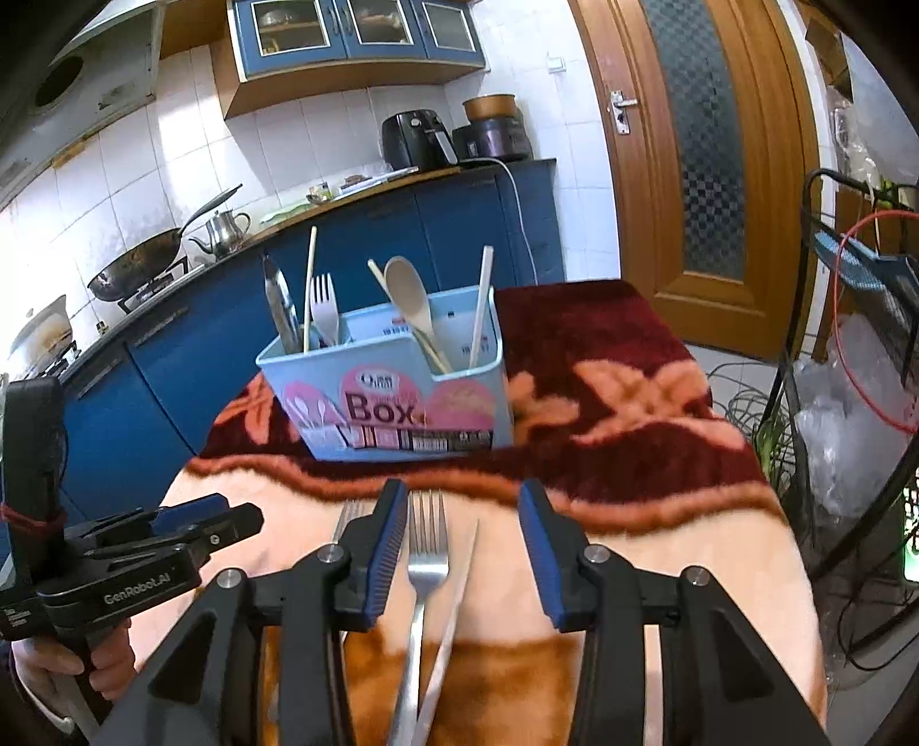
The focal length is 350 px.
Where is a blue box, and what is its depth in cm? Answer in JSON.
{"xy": [368, 397], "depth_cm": 24.6}
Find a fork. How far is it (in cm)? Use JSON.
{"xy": [429, 547], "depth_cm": 20.6}
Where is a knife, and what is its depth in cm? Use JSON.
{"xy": [432, 695], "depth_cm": 12.8}
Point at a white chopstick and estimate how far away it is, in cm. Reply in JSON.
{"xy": [489, 249], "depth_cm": 23.6}
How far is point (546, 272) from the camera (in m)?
1.460
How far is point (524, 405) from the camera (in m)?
0.309
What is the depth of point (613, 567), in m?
0.071
